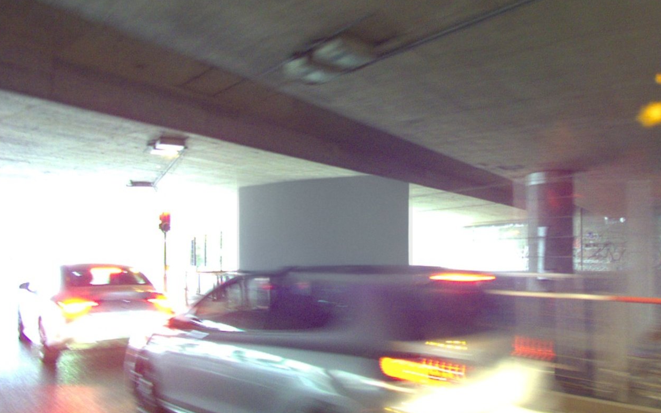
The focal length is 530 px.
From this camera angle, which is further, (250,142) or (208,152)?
(208,152)

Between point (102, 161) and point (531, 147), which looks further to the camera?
point (102, 161)

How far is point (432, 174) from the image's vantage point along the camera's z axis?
2536 cm

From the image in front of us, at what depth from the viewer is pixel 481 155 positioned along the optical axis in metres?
15.8

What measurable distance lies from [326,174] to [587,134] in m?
10.2

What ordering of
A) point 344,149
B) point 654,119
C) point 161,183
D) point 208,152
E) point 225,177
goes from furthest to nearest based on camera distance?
point 161,183 > point 225,177 > point 344,149 > point 208,152 > point 654,119

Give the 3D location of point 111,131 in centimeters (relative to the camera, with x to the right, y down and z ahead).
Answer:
(-543, -179, 1340)

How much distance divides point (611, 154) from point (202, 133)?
39.9ft

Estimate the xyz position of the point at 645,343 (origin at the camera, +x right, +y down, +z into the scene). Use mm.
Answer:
(4223, 1784, 6800)

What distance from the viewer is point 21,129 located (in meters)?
13.1

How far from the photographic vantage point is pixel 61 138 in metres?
14.2

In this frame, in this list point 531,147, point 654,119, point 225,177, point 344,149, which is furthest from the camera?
point 225,177

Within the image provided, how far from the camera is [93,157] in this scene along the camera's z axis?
54.7 ft

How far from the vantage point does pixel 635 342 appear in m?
6.78

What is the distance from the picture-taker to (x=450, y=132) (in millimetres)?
12924

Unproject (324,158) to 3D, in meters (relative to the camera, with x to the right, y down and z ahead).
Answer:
(-0.17, -1.59, 18.23)

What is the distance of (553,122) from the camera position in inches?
477

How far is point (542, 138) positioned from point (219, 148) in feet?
29.6

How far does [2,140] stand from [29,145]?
0.71m

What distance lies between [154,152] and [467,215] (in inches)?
1282

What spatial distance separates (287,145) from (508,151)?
6.66 meters

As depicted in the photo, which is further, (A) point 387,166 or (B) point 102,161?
(A) point 387,166

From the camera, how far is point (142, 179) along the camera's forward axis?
69.8 feet
